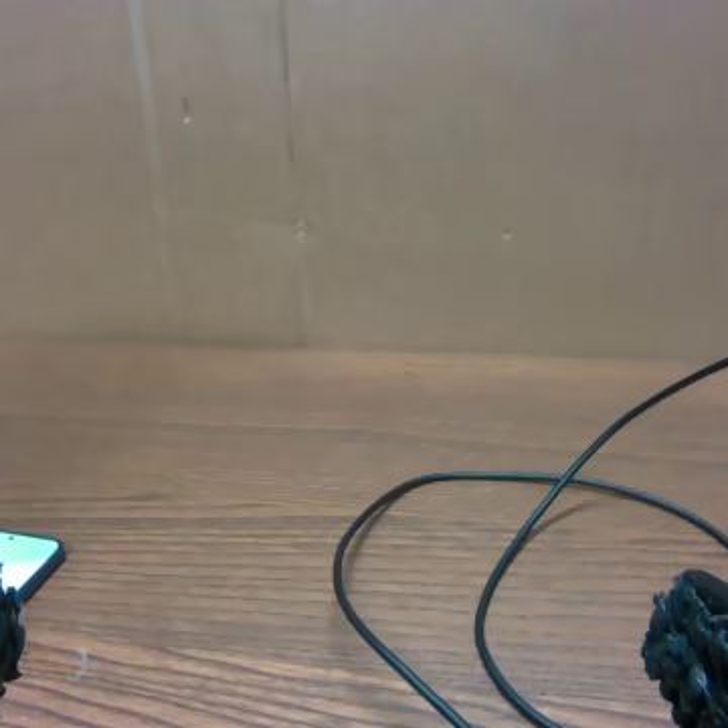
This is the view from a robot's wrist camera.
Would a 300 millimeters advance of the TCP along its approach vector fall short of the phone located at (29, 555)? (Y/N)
N
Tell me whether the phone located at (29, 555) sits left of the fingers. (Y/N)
Y
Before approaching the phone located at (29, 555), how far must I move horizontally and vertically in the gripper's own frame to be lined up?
left 187 millimeters; down 188 millimeters
